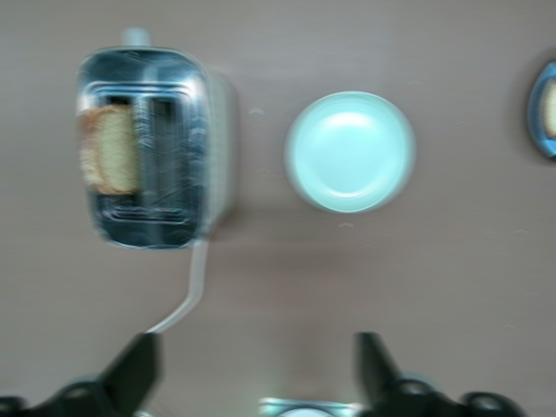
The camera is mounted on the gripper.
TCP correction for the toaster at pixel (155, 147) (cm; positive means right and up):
[-14.7, 12.1]
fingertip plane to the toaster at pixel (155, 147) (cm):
26.8
